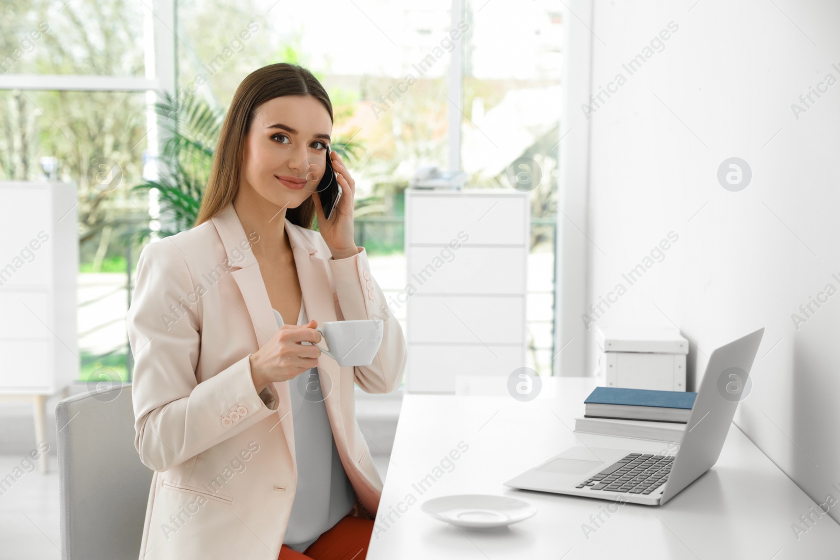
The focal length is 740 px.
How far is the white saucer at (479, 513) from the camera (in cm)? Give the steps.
Edges: (423, 510), (536, 510)
Real size ≈ 18.7 cm
Apparent size = 536 − 423 = 113 px
Distance = focal length × real size ÷ apparent size = 740 × 18.7 ÷ 113 = 122.5 cm
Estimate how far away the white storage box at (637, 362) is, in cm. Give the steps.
Edges: (598, 358), (686, 358)
Real size ≈ 24.9 cm
Apparent size = 686 − 598 = 88 px
Distance = focal length × real size ÷ apparent size = 740 × 24.9 ÷ 88 = 209.4 cm
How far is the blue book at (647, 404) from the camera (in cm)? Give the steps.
Edges: (585, 401), (692, 408)
Real size ≈ 25.8 cm
Apparent size = √((692 − 585)² + (408 − 401)²) = 107 px
Distance = focal length × real size ÷ apparent size = 740 × 25.8 ÷ 107 = 178.4 cm
